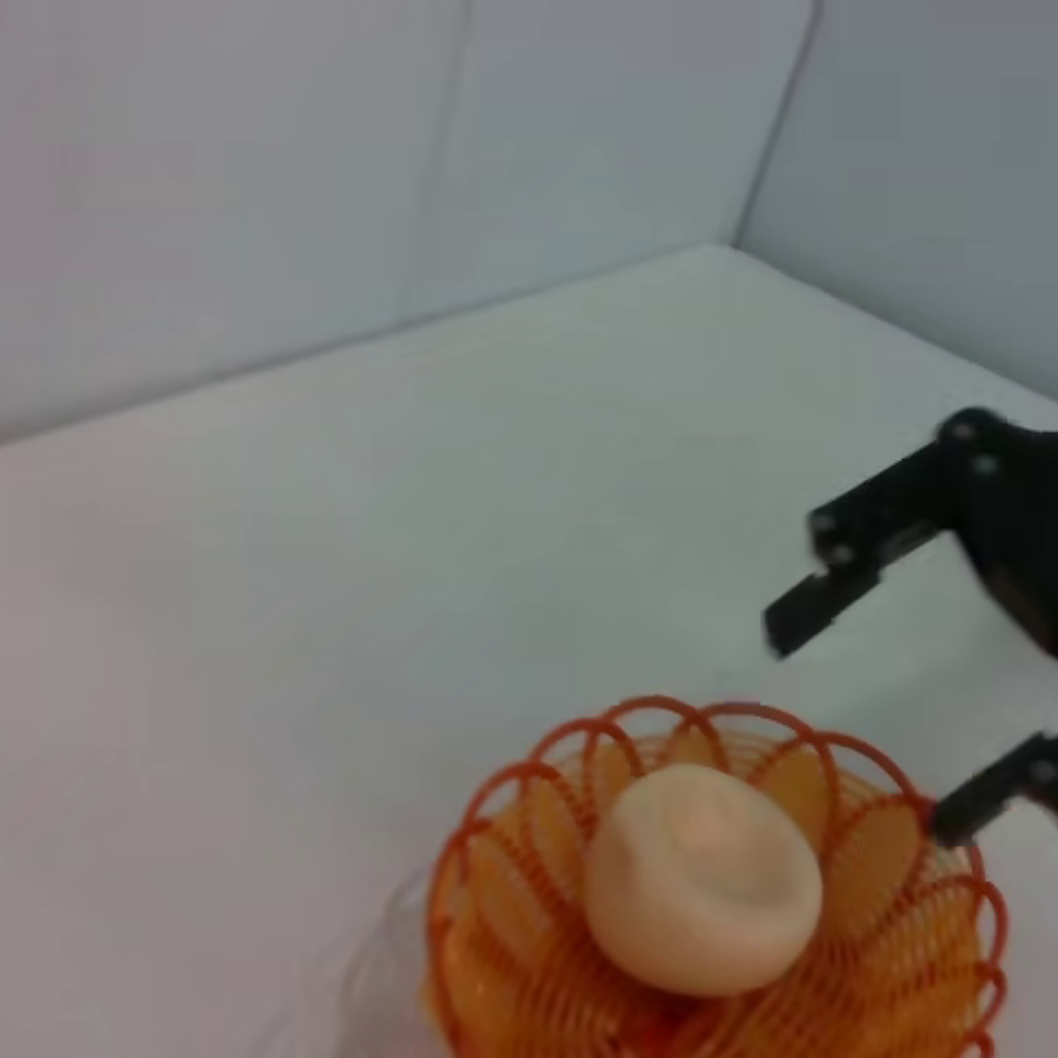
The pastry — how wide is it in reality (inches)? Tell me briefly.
The pastry: about 2.3 inches.
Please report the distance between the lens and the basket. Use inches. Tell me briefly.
About 14.1 inches from the camera.
